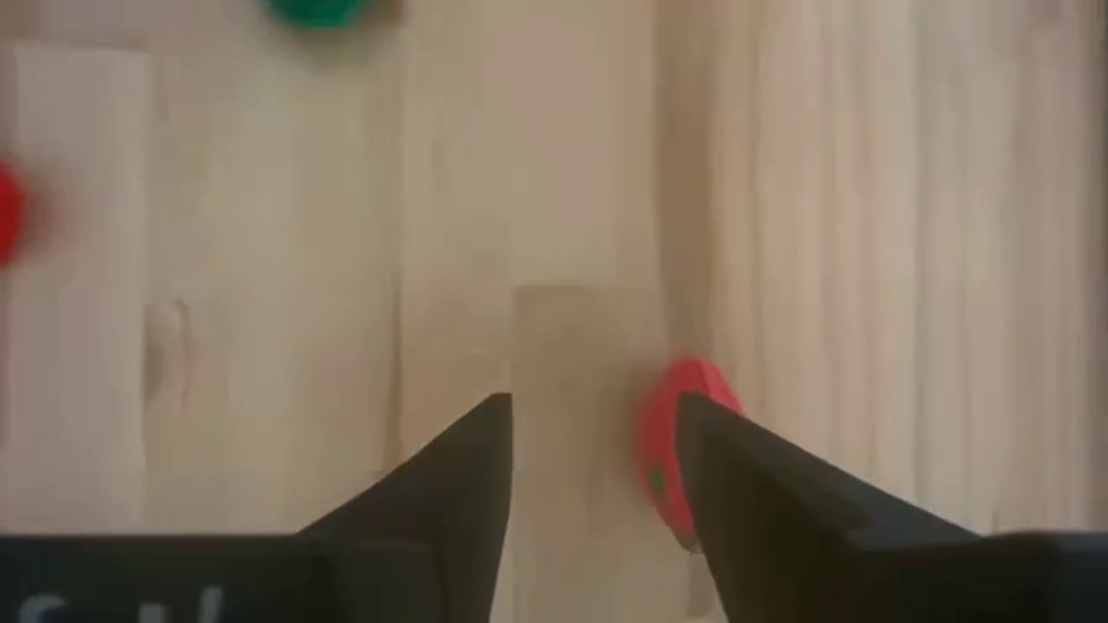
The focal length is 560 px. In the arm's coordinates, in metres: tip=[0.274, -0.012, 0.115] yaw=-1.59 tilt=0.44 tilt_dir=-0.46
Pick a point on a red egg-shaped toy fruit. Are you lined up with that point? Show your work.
Red egg-shaped toy fruit: at (695, 378)
Spot straight below the gripper: (511, 367)
Offset right in the image ≈ 0.081 m
Offset up in the image ≈ -0.004 m
Image right, in the arm's axes = (cos(yaw), sin(yaw)) = (cos(-1.59), sin(-1.59)) = (-0.019, -1.000)
Image up, in the arm's axes = (-sin(yaw), cos(yaw)) = (1.000, -0.019)
Move = offset right · image right + offset up · image up = 0.081 · (-0.019, -1.000) + (-0.004) · (1.000, -0.019) = (-0.006, -0.081) m
New position = tip + move = (0.274, -0.012) + (-0.006, -0.081) = (0.268, -0.093) m
Distance to move = √((-0.006)² + (-0.081)²) = 0.081 m
Lined up (within 0.02 m)? 0.081 ≥ 0.02, so no
